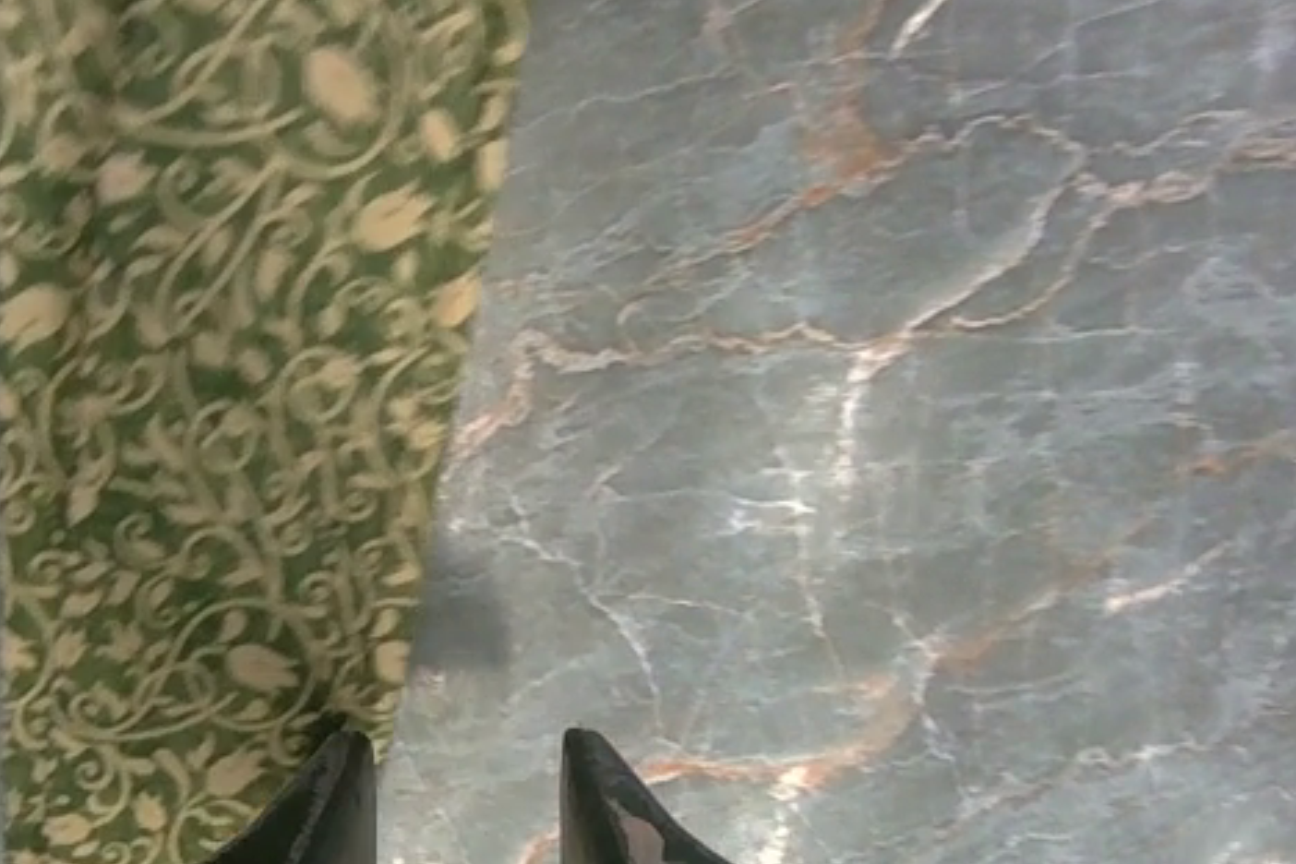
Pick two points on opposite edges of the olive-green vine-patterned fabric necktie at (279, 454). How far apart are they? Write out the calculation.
Physical size: about 4.9 cm
Opposite edges: (1, 454), (438, 454)
Apparent size = 438 - 1 = 437 px
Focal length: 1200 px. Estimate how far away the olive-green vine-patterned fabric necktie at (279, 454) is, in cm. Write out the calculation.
Depth = focal length * physical size / apparent size = 1200 * 4.9 / 437 = 13.5 cm
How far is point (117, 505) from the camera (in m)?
0.136
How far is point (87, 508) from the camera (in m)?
0.135
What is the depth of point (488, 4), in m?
0.125
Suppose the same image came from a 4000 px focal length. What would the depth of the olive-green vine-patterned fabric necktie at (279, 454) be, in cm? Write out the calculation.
Depth = focal length * physical size / apparent size = 4000 * 4.9 / 437 = 44.9 cm
